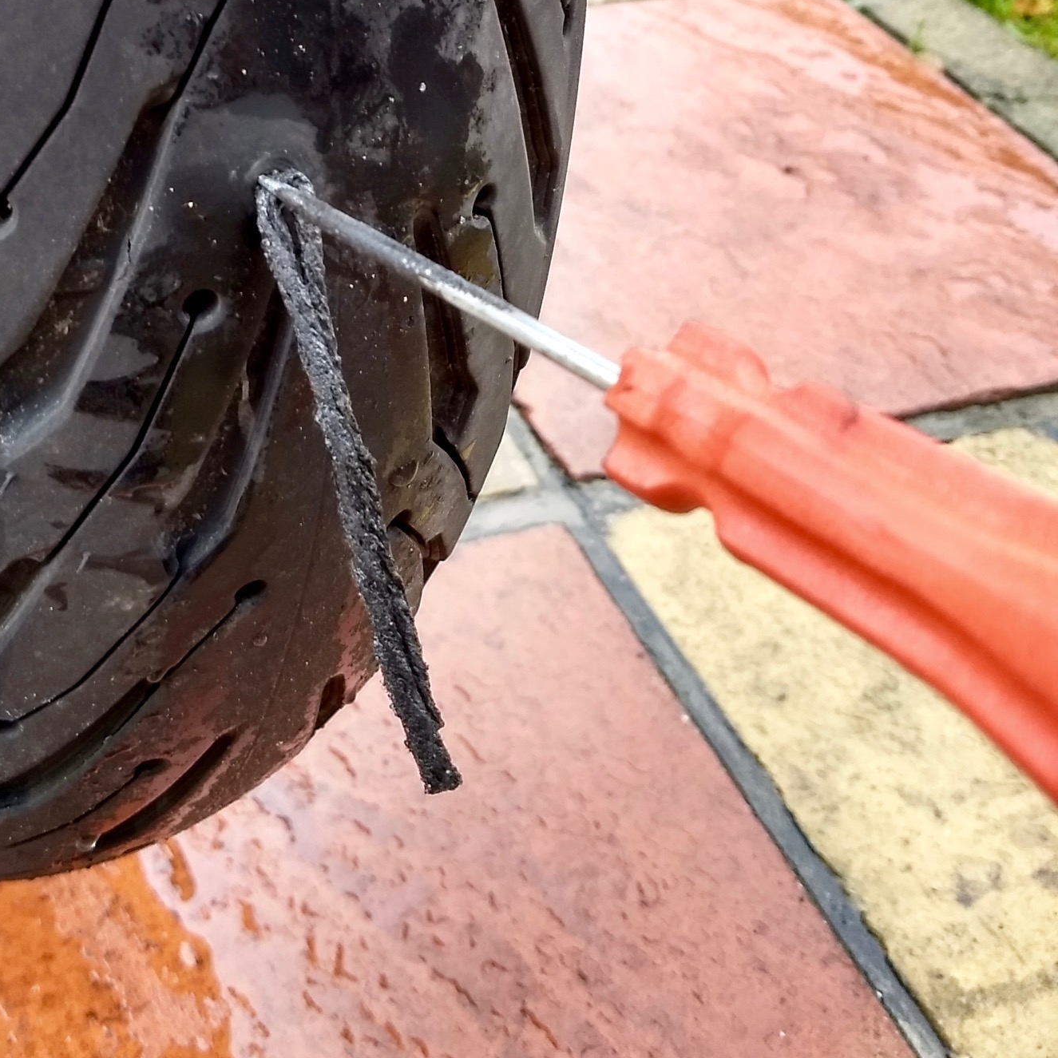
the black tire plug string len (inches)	3.6
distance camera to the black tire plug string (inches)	12.6
